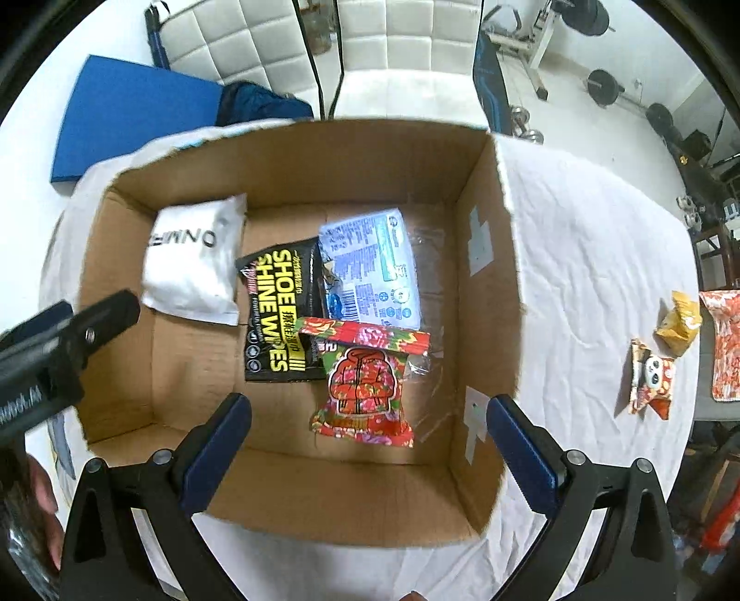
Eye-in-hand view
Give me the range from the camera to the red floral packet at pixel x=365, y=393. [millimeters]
196 mm
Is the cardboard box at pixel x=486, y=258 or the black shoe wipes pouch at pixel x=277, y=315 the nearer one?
the cardboard box
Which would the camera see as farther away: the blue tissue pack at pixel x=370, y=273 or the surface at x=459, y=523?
the blue tissue pack at pixel x=370, y=273
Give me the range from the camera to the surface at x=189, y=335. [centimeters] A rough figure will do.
25 cm
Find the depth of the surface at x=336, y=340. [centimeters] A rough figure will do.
18 cm
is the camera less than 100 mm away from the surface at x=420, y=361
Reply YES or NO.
NO
